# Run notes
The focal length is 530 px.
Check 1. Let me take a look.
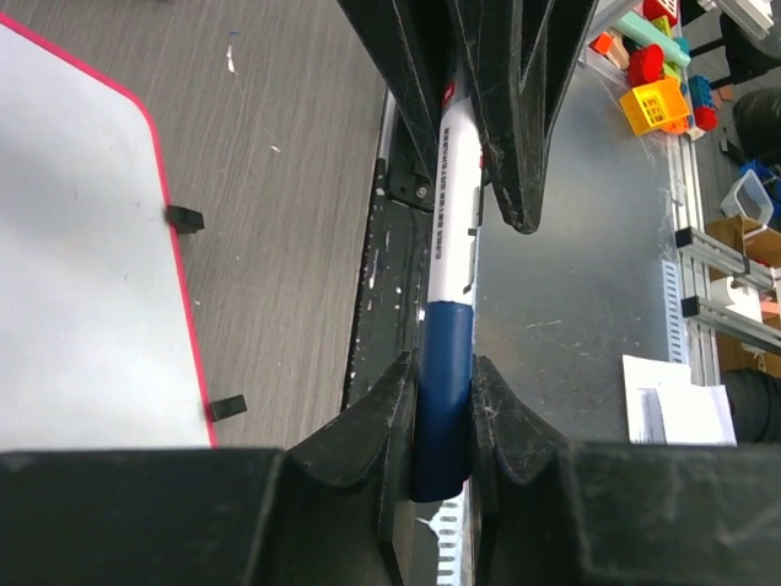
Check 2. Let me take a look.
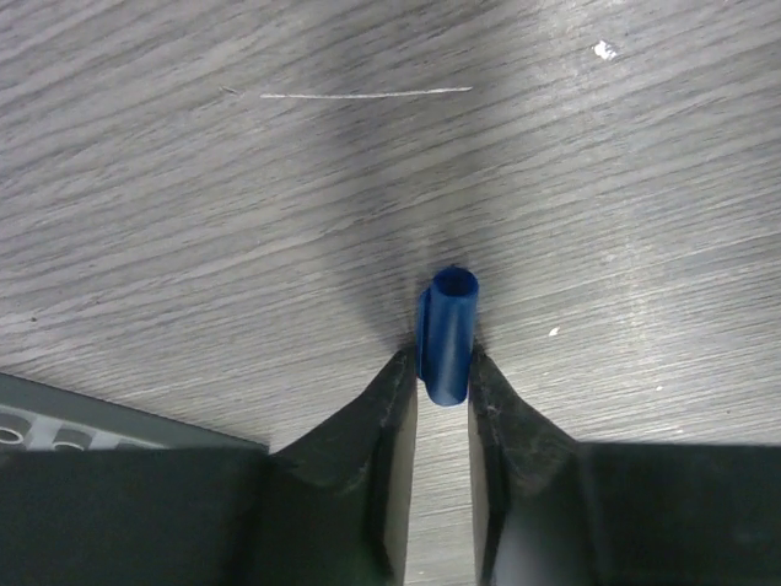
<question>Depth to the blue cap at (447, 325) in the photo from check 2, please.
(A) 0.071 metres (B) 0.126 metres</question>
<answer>B</answer>
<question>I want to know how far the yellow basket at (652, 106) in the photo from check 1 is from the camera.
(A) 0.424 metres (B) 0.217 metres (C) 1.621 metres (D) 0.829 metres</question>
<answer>D</answer>
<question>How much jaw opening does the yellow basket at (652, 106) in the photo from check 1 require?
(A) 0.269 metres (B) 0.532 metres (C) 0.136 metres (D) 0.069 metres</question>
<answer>D</answer>
